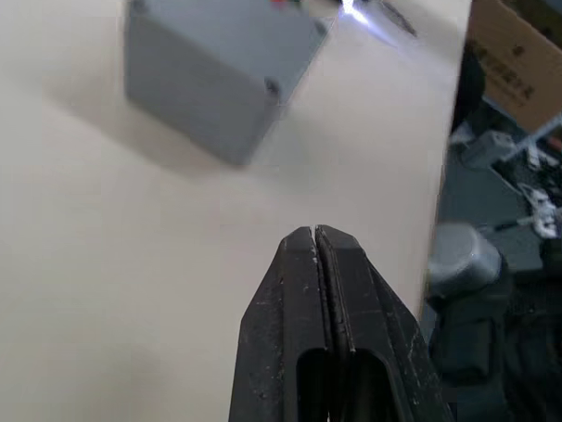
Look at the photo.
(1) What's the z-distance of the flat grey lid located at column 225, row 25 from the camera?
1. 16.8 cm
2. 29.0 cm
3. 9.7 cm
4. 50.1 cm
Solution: 1
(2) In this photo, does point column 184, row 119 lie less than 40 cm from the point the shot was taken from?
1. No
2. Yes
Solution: 2
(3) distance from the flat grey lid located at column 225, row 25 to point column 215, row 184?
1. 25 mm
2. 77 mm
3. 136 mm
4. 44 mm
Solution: 2
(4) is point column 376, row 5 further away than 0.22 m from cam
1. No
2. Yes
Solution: 2
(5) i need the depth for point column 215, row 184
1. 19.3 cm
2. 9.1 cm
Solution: 1
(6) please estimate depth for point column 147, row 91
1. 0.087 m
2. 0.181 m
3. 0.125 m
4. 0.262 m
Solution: 2
